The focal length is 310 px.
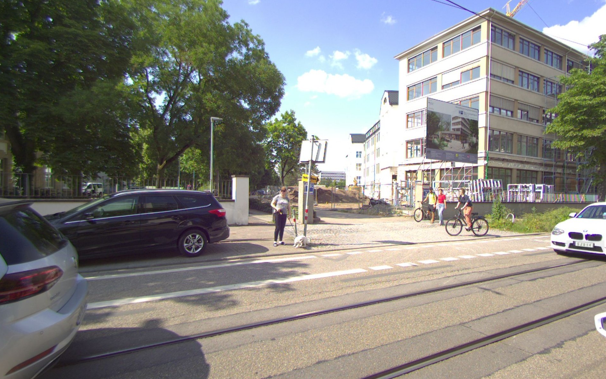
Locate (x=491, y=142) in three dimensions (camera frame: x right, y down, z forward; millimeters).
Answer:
(21834, -5247, 36239)

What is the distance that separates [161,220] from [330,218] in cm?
967

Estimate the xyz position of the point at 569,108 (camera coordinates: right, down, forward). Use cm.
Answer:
(1612, -468, 1881)

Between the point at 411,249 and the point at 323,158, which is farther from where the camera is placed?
the point at 323,158

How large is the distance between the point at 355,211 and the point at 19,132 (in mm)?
20683

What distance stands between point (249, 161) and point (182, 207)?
13778 millimetres

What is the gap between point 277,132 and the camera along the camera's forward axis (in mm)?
40653

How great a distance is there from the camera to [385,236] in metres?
11.2

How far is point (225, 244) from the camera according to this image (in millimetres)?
8647

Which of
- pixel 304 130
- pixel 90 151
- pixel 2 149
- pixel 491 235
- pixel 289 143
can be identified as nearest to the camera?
pixel 491 235

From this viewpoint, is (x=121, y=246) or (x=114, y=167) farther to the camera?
(x=114, y=167)

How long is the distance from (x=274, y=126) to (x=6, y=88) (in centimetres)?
2803

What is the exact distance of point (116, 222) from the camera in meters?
6.48

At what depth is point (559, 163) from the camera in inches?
1716

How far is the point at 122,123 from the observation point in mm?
15572

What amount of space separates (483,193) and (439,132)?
742cm

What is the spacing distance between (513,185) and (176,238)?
38536 millimetres

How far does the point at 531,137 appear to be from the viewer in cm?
4139

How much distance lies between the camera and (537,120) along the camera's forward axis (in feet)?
134

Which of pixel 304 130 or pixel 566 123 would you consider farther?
pixel 304 130

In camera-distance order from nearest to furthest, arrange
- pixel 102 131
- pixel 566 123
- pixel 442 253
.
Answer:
pixel 442 253, pixel 102 131, pixel 566 123

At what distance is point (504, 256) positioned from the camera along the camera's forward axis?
7.41 meters

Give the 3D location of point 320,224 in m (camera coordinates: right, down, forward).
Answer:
(0.70, 1.40, 12.89)
